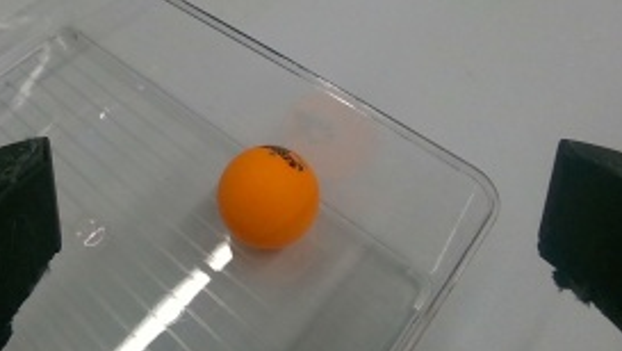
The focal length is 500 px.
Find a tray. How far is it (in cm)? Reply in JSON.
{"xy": [12, 42], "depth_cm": 30.8}
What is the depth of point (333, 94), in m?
0.16
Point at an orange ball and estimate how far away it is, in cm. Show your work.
Location: (267, 185)
Edges: (217, 197), (317, 197)
Apparent size = 317 - 217 = 100 px
Physical size ~ 3.8 cm
Depth = focal length * physical size / apparent size = 500 * 3.8 / 100 = 19.0 cm
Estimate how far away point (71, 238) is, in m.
0.22
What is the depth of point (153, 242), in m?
0.22
